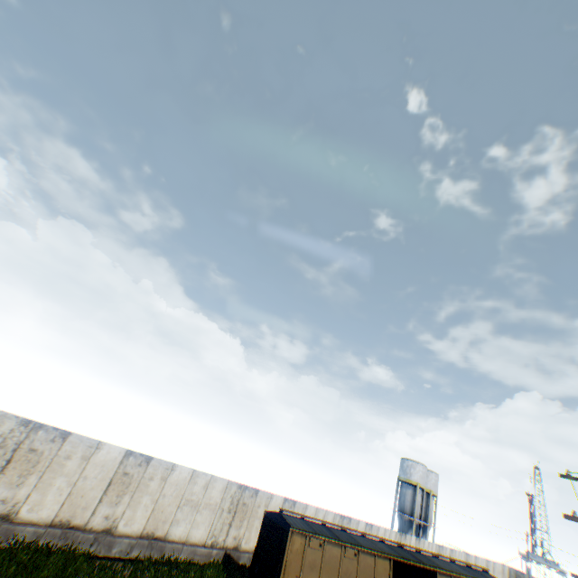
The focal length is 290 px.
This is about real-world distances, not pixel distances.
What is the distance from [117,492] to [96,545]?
1812mm

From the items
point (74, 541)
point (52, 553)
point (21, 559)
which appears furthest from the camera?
point (74, 541)

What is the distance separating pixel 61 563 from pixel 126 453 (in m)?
3.61

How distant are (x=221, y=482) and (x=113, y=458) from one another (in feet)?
19.9

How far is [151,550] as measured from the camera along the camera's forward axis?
12.9 metres

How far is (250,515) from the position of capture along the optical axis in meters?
16.7

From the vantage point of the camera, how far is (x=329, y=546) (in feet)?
39.6

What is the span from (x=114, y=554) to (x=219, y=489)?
5.04 meters

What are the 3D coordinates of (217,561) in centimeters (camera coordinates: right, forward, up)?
(-367, 1478, -1393)

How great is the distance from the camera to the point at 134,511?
1262cm

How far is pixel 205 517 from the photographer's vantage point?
1483 centimetres

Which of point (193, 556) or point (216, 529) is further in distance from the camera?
point (216, 529)

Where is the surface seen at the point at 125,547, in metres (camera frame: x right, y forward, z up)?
(-6.90, 12.23, -10.95)

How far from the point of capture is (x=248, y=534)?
16.5 metres

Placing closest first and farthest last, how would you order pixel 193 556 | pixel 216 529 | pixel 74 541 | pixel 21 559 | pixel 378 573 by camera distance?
pixel 21 559 < pixel 74 541 < pixel 378 573 < pixel 193 556 < pixel 216 529

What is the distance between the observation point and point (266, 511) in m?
14.4

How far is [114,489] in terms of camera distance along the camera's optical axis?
12211 millimetres

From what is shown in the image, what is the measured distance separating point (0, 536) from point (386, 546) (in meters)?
15.2

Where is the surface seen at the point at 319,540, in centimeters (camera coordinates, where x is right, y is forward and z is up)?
(125, 1198, -1043)

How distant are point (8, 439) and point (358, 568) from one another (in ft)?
47.5

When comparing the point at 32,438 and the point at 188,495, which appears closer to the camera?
the point at 32,438

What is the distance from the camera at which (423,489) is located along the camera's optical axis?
46906 mm

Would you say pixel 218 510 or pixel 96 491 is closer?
pixel 96 491
